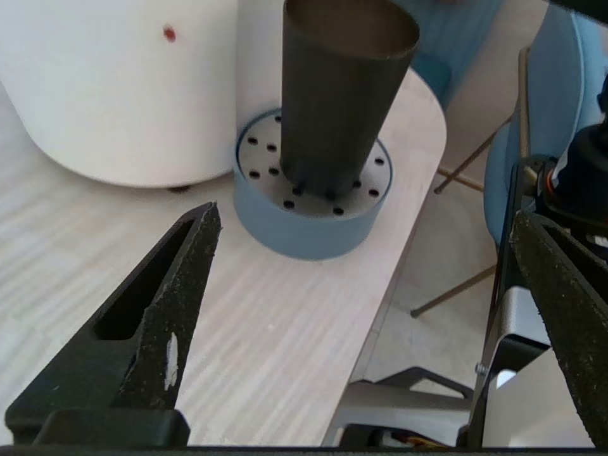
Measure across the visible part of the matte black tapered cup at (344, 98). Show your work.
Real size ~ 6.5 cm
Edge pixels: (282, 97), (393, 99)
Apparent size = sqrt((393 - 282)**2 + (99 - 97)**2) = 111 px
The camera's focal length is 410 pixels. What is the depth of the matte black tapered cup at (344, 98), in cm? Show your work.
Distance = focal length * real size / apparent size = 410 * 6.5 / 111 = 24.0 cm
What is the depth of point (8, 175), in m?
0.31
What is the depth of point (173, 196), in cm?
32.6
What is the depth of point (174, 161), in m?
0.29
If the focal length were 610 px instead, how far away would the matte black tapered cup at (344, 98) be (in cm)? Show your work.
Distance = focal length * real size / apparent size = 610 * 6.5 / 111 = 35.7 cm
